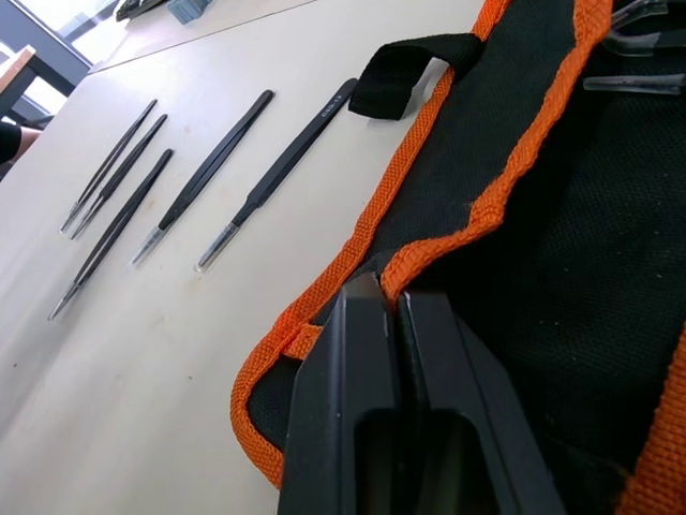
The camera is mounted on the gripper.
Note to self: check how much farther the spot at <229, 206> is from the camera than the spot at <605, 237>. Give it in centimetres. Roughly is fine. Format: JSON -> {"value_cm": 11}
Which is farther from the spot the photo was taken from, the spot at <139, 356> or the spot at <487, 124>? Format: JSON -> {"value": "spot at <139, 356>"}
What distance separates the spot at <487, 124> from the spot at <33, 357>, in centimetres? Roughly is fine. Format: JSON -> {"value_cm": 25}
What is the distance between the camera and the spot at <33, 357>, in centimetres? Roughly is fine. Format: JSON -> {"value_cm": 23}
